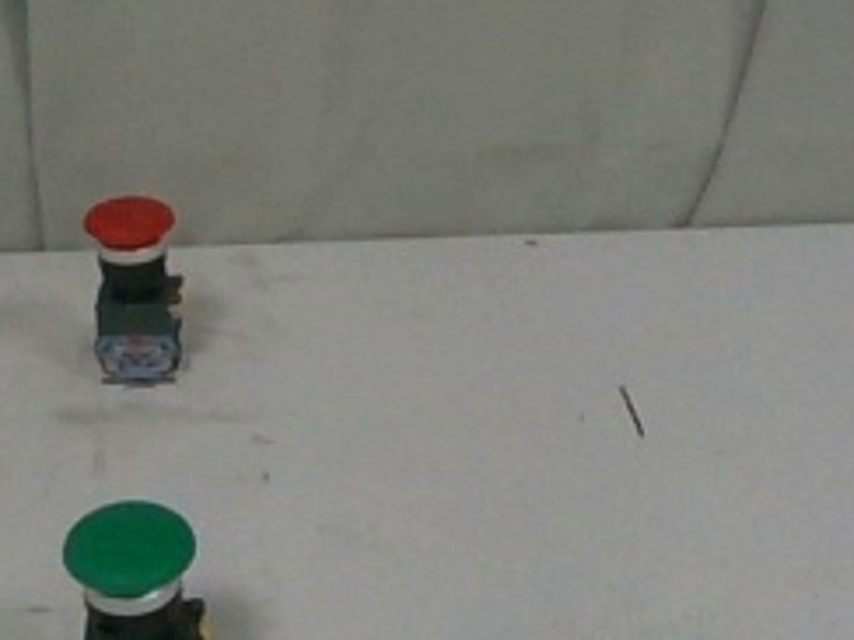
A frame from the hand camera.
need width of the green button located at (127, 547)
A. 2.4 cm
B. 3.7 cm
B.

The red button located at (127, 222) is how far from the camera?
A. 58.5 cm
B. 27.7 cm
A.

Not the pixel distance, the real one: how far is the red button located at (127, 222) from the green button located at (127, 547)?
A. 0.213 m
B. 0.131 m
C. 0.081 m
A.

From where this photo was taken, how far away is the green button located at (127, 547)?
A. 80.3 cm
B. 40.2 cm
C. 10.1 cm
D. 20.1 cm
B.

